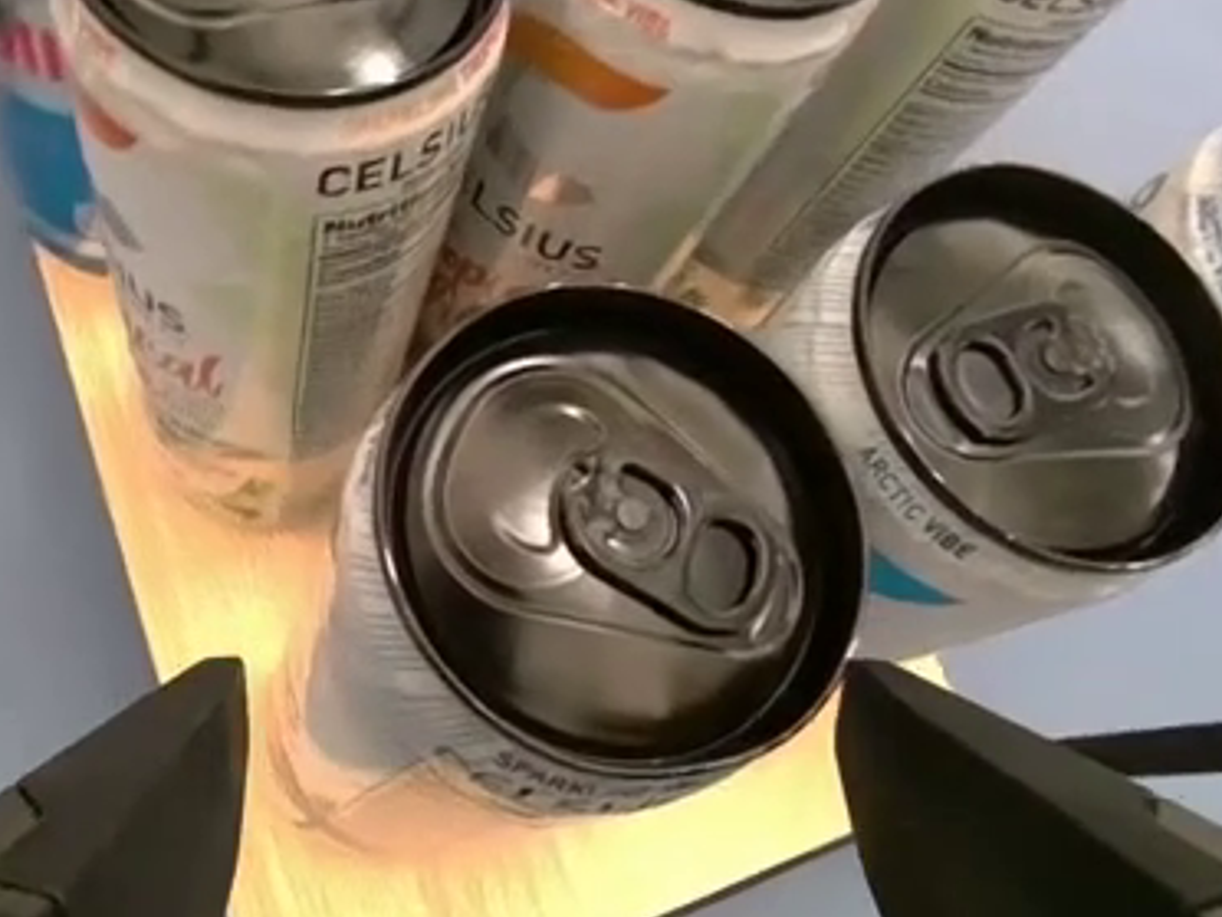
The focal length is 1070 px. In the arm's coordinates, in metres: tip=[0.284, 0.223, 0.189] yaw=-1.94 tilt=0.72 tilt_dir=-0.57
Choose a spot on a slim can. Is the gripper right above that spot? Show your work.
Slim can: at (1003, 343)
Spot straight below the gripper: (559, 707)
Offset right in the picture: about 0.054 m
Offset up in the picture: about 0.043 m
Picture right, in the arm's axes = (cos(yaw), sin(yaw)) = (cos(-1.94), sin(-1.94)) = (-0.361, -0.933)
Picture up, in the arm's axes = (-sin(yaw), cos(yaw)) = (0.933, -0.361)
Move = offset right * picture right + offset up * picture up = 0.054 * (-0.361, -0.933) + 0.043 * (0.933, -0.361) = (0.021, -0.066) m
New position = tip + move = (0.284, 0.223) + (0.021, -0.066) = (0.305, 0.157) m
Length of the move = sqrt(0.021^2 + (-0.066)^2) = 0.069 m
Lined up (within 0.02 m)? 0.069 >= 0.02, so no
